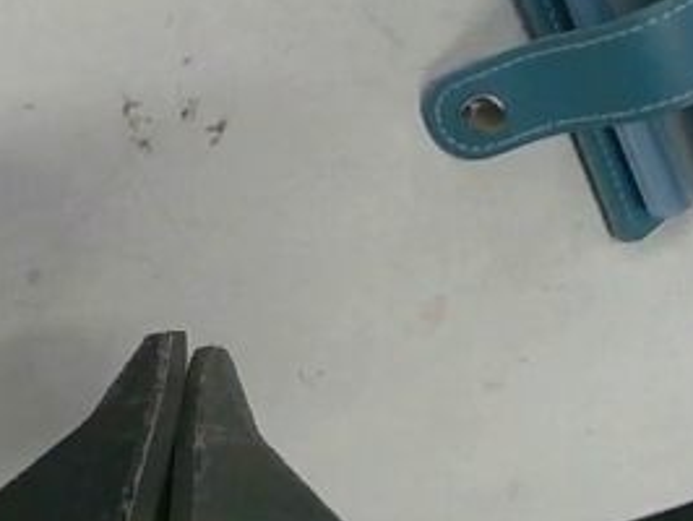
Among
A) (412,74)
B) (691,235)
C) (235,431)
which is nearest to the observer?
(235,431)

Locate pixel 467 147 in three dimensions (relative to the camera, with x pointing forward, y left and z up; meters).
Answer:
(0.230, -0.026, 0.025)

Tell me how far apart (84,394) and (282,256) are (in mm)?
50

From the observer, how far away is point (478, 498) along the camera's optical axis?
0.251 m

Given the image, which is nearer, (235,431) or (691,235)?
(235,431)

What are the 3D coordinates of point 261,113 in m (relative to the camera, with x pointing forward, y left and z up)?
(0.208, 0.018, 0.030)

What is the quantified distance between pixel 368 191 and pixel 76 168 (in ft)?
0.211

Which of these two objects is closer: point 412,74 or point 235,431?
point 235,431

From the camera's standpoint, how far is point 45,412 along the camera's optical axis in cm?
19.6

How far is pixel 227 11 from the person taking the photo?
0.202 metres

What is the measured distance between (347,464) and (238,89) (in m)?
0.087

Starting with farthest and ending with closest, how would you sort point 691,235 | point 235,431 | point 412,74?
point 691,235, point 412,74, point 235,431

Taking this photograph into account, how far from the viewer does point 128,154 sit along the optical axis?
7.72 inches

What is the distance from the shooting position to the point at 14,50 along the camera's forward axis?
0.599 ft

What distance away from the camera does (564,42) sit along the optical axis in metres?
0.214

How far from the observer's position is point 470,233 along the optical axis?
238 millimetres

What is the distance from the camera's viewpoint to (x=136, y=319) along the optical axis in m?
0.202

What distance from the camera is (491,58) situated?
0.222 m

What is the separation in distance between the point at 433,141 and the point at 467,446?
0.073 meters

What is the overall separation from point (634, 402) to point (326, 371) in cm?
9.0

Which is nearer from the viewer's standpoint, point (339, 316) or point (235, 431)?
point (235, 431)

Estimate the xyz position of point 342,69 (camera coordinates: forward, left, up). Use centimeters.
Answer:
(21.6, 0.1, 4.0)

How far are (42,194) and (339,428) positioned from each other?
0.085 m
